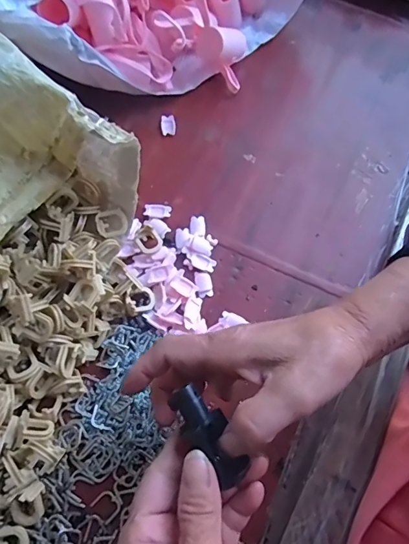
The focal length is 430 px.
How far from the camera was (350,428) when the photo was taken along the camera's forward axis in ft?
1.048

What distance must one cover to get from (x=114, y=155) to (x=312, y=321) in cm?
19.9

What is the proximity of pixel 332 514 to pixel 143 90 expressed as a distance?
0.402 metres

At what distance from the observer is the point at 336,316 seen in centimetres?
23.1

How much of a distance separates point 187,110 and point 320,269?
0.711 feet

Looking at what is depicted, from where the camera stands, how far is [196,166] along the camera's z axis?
426 millimetres

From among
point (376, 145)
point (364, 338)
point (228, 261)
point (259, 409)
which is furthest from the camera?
point (376, 145)

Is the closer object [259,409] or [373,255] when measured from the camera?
[259,409]

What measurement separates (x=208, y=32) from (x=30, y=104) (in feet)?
0.721

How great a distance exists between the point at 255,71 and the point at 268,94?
3.4cm

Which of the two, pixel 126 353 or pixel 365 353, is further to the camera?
pixel 126 353

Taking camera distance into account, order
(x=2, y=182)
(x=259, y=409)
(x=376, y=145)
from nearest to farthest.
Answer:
1. (x=259, y=409)
2. (x=2, y=182)
3. (x=376, y=145)

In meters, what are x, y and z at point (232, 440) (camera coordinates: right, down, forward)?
(0.014, 0.082, 0.208)

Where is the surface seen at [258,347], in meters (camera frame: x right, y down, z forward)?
(0.028, 0.039, 0.223)

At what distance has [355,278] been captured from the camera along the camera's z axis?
383mm

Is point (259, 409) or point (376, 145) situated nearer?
point (259, 409)

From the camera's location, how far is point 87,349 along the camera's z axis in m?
0.343

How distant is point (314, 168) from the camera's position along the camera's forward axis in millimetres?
431

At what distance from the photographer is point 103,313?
36.1cm

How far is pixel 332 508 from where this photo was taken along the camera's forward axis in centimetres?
29.8

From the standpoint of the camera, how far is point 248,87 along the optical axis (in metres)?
0.467

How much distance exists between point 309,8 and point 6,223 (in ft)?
1.474

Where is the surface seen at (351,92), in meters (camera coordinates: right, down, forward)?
(0.164, -0.200, 0.480)
